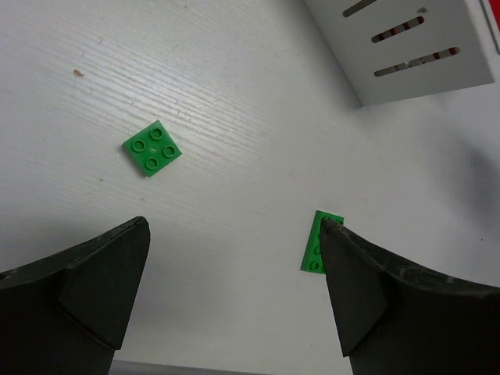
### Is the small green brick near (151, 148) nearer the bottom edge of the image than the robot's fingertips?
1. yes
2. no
2.

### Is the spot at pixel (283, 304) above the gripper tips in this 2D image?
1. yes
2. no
2.

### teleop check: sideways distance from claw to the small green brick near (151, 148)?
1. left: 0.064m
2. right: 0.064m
1.

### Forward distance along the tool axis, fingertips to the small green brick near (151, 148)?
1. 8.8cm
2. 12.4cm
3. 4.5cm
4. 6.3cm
1.

